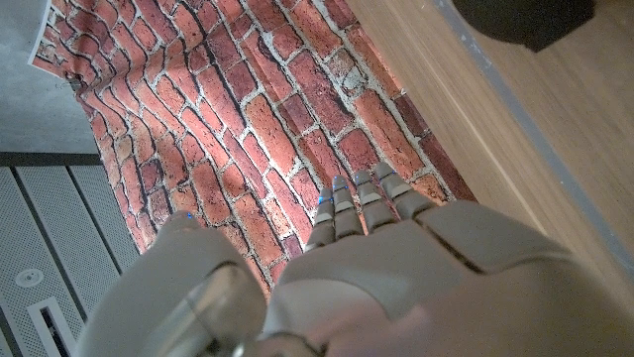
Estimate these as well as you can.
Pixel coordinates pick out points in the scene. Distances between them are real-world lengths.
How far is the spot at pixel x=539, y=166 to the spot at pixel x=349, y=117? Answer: About 30.5 cm.
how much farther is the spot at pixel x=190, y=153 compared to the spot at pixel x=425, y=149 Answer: I'd say 19.2 cm.
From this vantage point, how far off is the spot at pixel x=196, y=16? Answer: Estimated at 65.6 cm.
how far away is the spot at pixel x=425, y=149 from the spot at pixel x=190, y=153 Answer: 62.3 cm
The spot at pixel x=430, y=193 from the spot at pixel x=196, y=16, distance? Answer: Around 78.2 cm, point to point.
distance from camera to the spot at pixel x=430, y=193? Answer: That's 44.5 cm.
